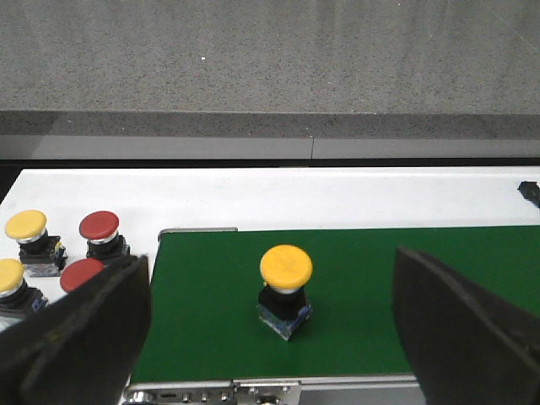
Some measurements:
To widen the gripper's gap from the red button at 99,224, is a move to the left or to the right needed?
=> right
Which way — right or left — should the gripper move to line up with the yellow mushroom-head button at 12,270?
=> left
